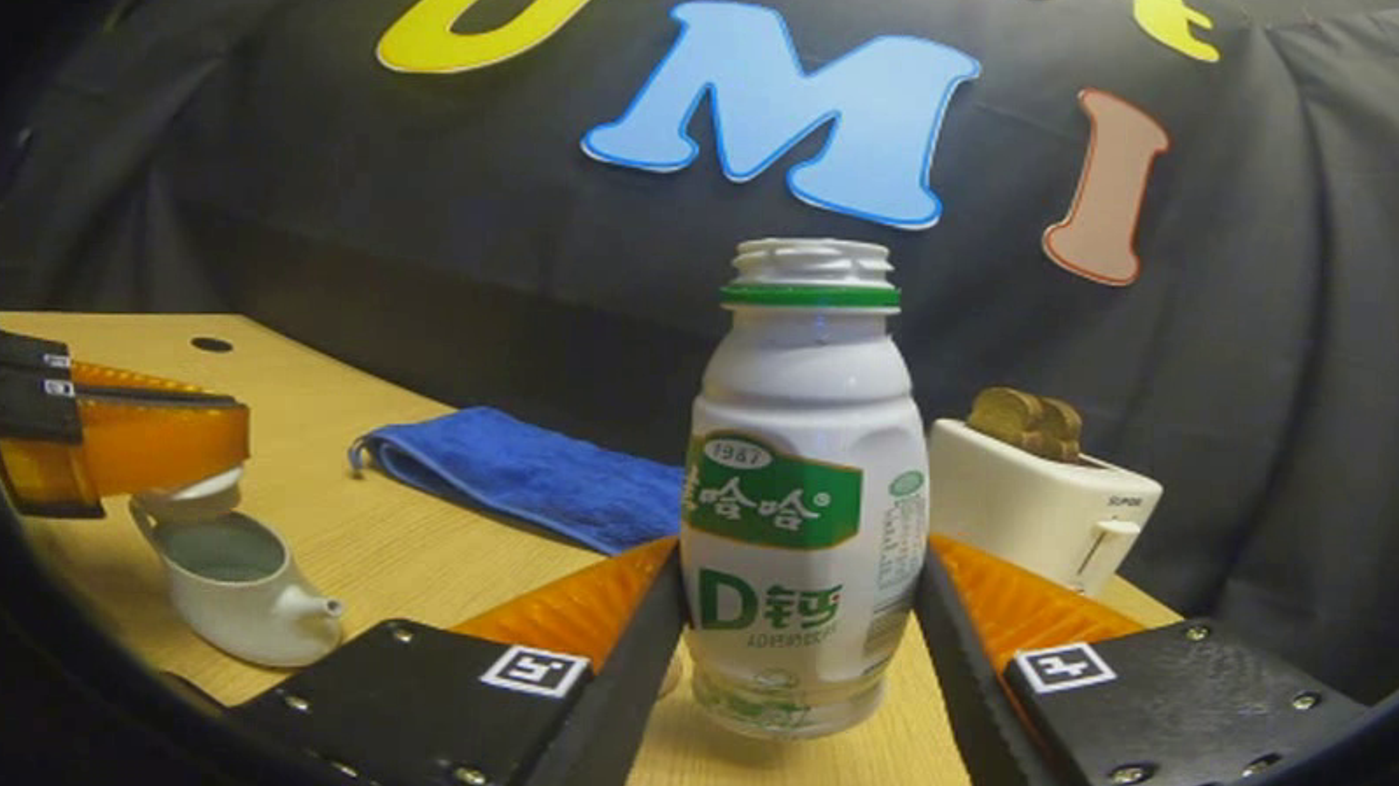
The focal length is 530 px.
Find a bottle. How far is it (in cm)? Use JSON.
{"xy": [804, 463], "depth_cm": 10.1}
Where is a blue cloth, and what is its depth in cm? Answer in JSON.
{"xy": [492, 463], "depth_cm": 31.4}
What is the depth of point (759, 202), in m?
0.485
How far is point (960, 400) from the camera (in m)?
0.507
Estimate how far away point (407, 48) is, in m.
0.431
